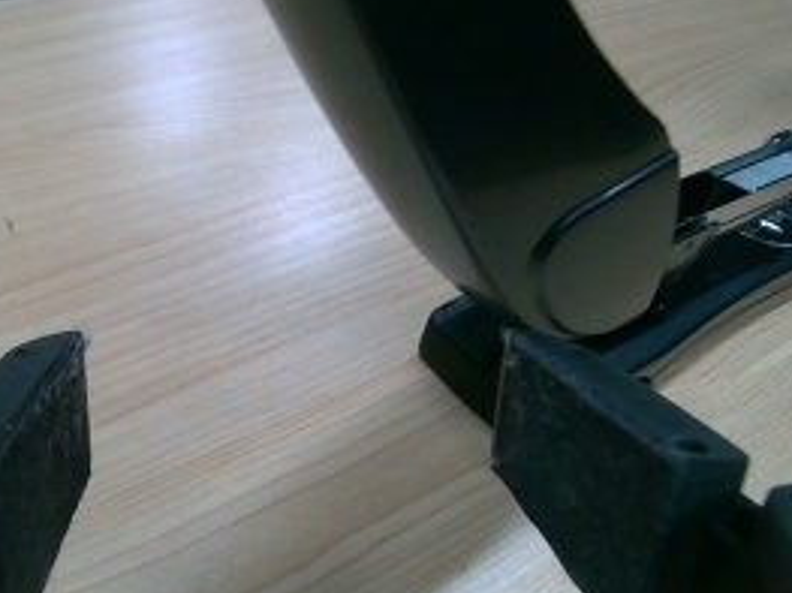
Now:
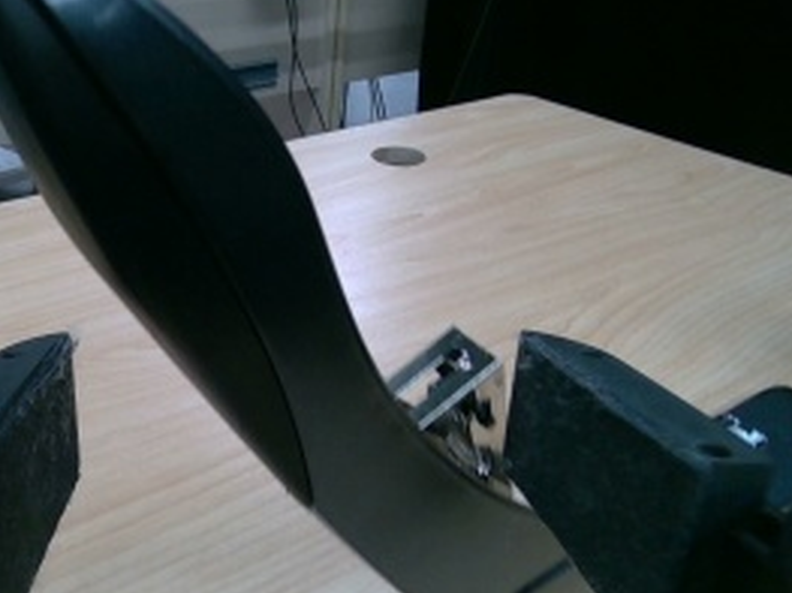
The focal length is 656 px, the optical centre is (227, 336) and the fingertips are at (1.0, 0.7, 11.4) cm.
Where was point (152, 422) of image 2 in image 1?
[124, 191]
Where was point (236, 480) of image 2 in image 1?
[223, 238]
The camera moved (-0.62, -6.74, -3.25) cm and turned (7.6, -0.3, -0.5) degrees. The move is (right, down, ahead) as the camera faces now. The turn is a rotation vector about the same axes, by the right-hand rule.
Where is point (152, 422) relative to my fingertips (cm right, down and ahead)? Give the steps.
In image 1: (124, 191)
Lens distortion: small
Corrected for the turn = (124, 191) rotated by (-7.6, 0.3, 0.5) degrees = (130, 279)
Disparity in y = 279 - 422 = -143 px
Pixels from centre = 279 - 336 = -57 px
Depth = (focal length × move down - pixels from centre × move ahead) / disparity = (656 × (-6.74) - (-57) × (-3.25)) / (-143) = (-4421.44 - 185.25) / (-143) = -4606.69 / (-143) = 32.2 cm
Right of the camera = (x - centre x) × depth / focal length = (152 - 227) × 32.2 / 656 = -3.7 cm
Down from the camera = (y - centre y) × depth / focal length = (422 - 336) × 32.2 / 656 = 4.2 cm
From the fingertips = (right, down, depth) - fingertips = (-3.7, 4.2, 32.2) - (1.0, 0.7, 11.4) = (-4.7, 3.5, 20.8) cm
Would the fingertips close on that exact spot? no
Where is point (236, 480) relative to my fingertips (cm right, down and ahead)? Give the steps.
In image 1: (223, 238)
Lens distortion: small
Corrected for the turn = (223, 238) rotated by (-7.6, 0.3, 0.5) degrees = (227, 326)
Disparity in y = 326 - 480 = -154 px
Pixels from centre = 326 - 336 = -10 px
Depth = (focal length × move down - pixels from centre × move ahead) / disparity = (656 × (-6.74) - (-10) × (-3.25)) / (-154) = (-4421.44 - 32.5) / (-154) = -4453.94 / (-154) = 28.9 cm
Right of the camera = (x - centre x) × depth / focal length = (236 - 227) × 28.9 / 656 = 0.4 cm
Down from the camera = (y - centre y) × depth / focal length = (480 - 336) × 28.9 / 656 = 6.3 cm
From the fingertips = (right, down, depth) - fingertips = (0.4, 6.3, 28.9) - (1.0, 0.7, 11.4) = (-0.6, 5.6, 17.5) cm
Would the fingertips close on that exact spot? no
